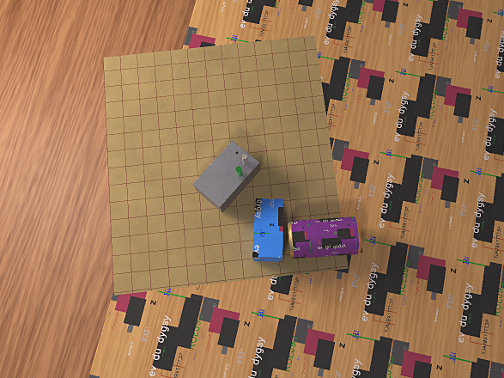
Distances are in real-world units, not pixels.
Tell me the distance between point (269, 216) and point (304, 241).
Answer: 0.091 metres
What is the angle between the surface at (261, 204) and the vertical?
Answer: 62°
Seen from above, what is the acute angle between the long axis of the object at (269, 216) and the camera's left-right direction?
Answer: 88°
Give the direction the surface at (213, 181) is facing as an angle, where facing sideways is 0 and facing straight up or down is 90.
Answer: 90°
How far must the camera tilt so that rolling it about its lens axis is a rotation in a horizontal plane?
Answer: 15°
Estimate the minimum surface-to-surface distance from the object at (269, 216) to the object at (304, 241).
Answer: 0.008 metres
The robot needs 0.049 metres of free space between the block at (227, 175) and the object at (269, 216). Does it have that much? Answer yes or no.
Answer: No
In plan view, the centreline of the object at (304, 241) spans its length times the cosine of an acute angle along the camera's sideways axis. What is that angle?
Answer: 3°
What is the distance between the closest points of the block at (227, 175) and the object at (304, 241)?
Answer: 0.108 metres
